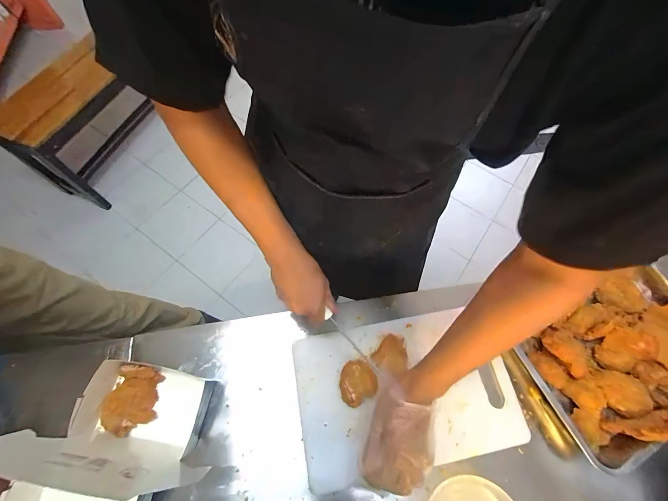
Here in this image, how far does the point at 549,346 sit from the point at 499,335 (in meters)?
0.31

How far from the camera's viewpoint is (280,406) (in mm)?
551

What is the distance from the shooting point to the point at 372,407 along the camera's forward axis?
1.704 feet

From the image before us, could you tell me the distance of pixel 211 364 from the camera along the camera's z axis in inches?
22.22

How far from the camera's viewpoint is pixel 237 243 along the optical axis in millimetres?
1523

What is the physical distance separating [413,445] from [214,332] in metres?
0.42

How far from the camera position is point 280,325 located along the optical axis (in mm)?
637

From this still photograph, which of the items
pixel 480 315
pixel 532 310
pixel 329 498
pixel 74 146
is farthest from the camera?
pixel 74 146

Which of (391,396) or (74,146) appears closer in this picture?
(391,396)

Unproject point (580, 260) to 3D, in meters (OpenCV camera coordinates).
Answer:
(0.212, 0.009, 0.250)

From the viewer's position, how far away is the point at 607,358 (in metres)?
0.57

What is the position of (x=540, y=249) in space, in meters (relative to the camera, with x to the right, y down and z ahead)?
(0.190, -0.001, 0.267)

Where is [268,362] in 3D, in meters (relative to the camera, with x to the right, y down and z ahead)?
(-0.133, 0.230, 0.593)

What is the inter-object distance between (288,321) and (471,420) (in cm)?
40.0

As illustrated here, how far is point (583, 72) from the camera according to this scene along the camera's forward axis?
235 millimetres

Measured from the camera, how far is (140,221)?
4.962ft

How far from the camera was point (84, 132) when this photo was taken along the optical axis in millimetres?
1509

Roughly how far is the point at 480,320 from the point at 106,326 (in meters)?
0.94

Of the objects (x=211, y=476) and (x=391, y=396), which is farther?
(x=211, y=476)

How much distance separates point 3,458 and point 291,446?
0.38 metres

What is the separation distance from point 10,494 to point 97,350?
0.41m

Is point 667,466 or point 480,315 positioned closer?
point 480,315

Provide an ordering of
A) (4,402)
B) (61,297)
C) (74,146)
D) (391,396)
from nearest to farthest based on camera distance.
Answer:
(391,396) < (4,402) < (61,297) < (74,146)
